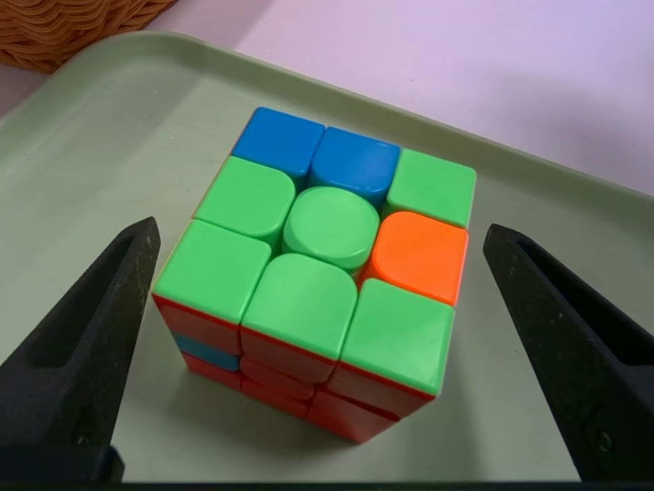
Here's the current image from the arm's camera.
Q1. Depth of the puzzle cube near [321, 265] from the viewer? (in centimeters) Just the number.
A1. 8.6

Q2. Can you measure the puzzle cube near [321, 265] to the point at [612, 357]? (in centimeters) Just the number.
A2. 5.3

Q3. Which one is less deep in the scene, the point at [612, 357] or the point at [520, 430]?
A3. point at [612, 357]

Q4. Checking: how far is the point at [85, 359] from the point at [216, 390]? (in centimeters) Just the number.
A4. 6.0

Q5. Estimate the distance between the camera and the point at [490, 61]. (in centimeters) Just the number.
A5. 22.9

